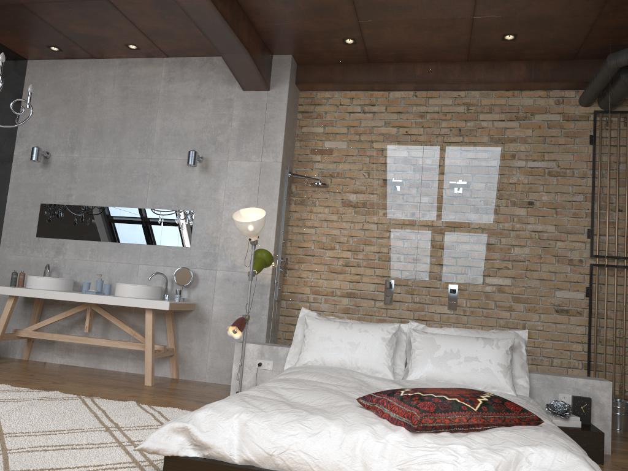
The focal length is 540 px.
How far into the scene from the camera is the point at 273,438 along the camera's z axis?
7.38 feet

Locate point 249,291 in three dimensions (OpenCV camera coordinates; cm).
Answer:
(-51, 45, 432)

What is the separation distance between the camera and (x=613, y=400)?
4842 millimetres

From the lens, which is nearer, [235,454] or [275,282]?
[235,454]

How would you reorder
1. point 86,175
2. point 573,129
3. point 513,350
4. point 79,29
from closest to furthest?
point 513,350 < point 573,129 < point 79,29 < point 86,175

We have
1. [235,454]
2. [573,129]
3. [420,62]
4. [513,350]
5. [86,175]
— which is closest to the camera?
[235,454]

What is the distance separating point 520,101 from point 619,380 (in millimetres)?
2646

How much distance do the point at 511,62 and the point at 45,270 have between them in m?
5.00

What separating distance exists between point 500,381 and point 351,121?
7.96ft

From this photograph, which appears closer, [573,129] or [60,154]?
[573,129]

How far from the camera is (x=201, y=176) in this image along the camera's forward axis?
564 centimetres

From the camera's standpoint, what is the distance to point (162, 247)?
5.63 m

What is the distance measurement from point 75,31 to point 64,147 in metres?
1.27

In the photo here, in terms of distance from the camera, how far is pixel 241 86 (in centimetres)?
558

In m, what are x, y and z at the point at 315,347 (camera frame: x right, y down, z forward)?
(0.01, 0.80, 3.89)

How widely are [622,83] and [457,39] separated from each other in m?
1.48

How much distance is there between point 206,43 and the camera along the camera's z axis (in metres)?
5.49

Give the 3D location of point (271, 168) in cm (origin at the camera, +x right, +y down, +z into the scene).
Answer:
(-37, -59, 480)

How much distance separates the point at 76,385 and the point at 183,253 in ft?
5.23

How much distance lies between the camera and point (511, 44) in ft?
14.7

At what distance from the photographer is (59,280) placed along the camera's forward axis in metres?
5.43

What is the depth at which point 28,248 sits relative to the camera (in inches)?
235

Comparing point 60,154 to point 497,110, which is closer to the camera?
point 497,110
